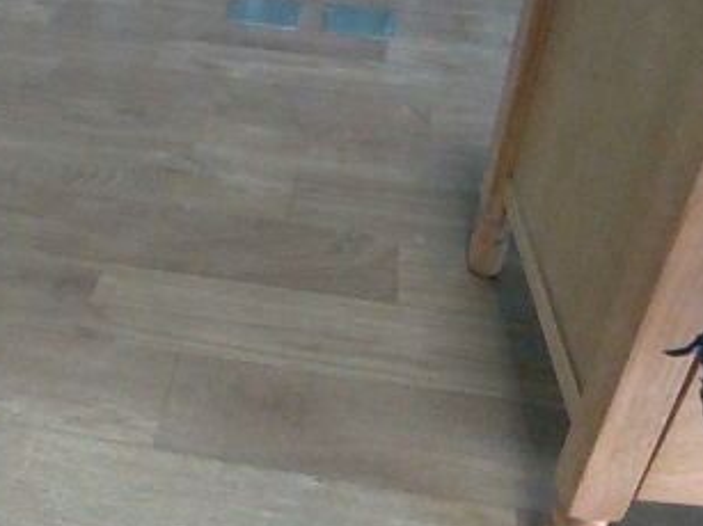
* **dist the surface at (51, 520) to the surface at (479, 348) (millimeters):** 435
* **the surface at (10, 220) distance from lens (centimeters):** 99.0
